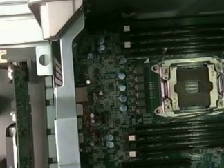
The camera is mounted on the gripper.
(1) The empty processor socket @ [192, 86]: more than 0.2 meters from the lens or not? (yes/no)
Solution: yes
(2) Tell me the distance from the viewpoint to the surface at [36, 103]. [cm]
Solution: It's about 35.5 centimeters away.
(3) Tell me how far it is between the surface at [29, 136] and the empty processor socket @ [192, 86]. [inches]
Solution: About 8.5 inches apart.
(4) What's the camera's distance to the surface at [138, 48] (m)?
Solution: It's 0.354 meters away.
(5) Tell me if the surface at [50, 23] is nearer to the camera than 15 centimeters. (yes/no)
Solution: no
